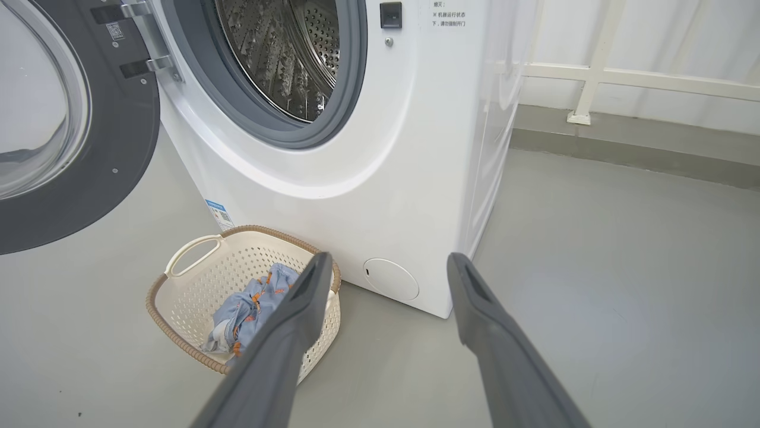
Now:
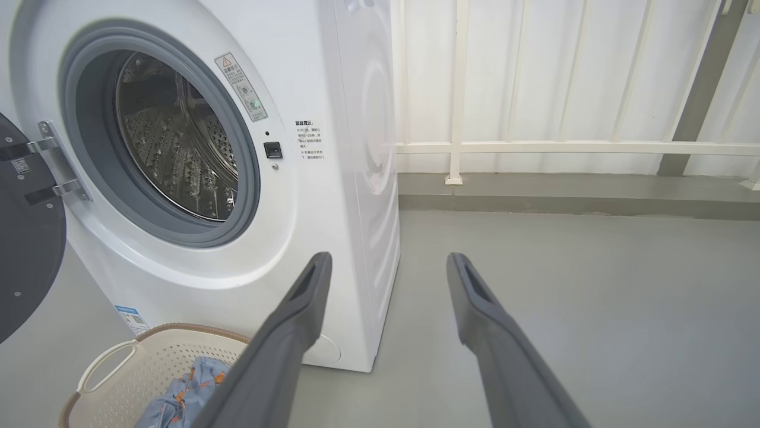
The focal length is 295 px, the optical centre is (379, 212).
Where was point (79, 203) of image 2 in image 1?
[172, 84]
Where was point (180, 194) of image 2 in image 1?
[271, 92]
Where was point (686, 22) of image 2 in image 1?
out of view
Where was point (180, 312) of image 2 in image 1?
[263, 216]
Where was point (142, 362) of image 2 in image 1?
[226, 257]
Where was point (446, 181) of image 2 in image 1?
[569, 118]
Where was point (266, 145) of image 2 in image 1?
[383, 7]
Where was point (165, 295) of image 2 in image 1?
[250, 196]
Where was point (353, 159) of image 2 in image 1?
[498, 40]
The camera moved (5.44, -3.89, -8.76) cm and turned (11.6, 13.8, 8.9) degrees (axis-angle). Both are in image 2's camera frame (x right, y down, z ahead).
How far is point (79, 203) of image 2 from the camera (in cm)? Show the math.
Same point in image 1: (172, 84)
Lens distortion: too large to triangulate
Depth by eye: about 48.6 cm
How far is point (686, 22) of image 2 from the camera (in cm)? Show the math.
Same point in image 1: out of view, so can't triangulate
Depth by eye: about 84.6 cm
